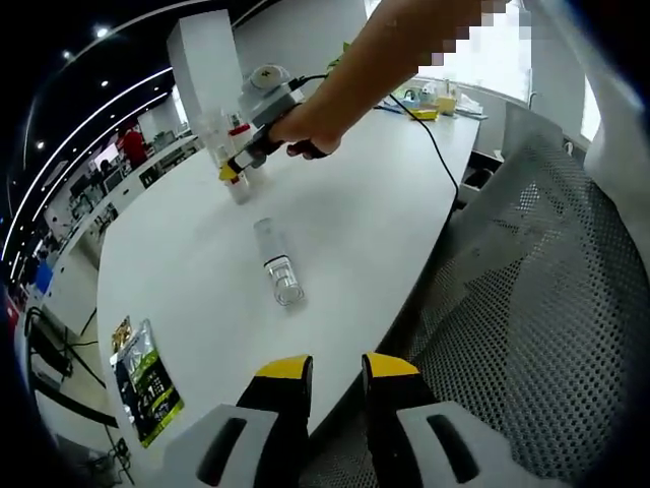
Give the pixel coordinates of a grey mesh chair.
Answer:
(527, 305)

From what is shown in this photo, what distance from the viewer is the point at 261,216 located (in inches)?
12.63

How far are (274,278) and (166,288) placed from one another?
0.657 feet

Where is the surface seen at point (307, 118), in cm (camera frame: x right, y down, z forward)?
(-3.3, -16.5, 21.6)

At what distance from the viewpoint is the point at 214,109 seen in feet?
0.89

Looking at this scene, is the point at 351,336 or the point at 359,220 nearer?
the point at 351,336

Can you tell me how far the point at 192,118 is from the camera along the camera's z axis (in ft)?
6.51

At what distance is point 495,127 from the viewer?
4.041 feet

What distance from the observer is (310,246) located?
260 mm

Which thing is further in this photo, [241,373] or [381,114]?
[381,114]

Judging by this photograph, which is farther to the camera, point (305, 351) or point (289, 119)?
point (289, 119)

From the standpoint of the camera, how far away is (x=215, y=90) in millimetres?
1761

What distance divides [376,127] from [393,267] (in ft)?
1.81

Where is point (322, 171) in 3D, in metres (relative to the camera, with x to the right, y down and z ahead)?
(-0.024, -0.166, 0.394)

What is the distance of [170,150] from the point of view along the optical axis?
1694mm

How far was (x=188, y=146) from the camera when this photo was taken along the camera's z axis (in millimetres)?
2480

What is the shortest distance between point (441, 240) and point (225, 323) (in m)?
0.28

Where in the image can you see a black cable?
(438, 153)

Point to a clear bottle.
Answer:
(278,266)

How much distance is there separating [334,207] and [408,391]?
0.27 m
